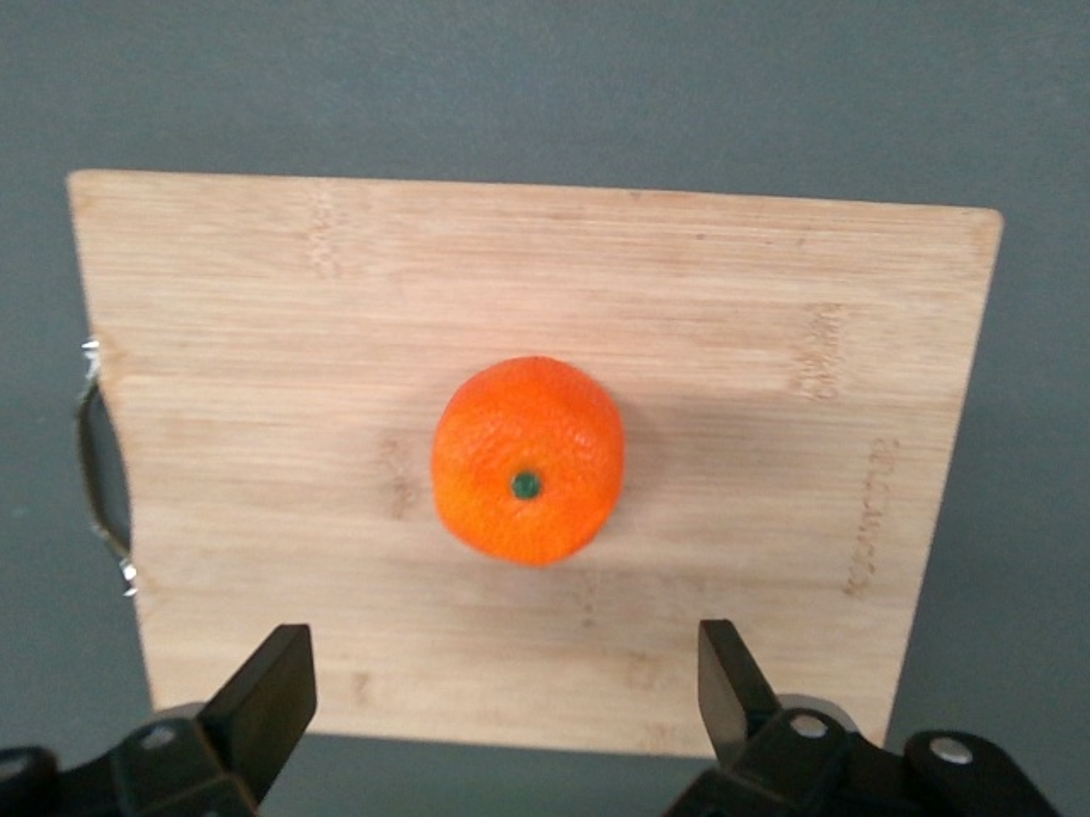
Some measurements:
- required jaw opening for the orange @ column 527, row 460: 0.061 meters
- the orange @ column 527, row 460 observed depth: 0.200 meters
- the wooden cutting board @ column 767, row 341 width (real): 0.324 meters
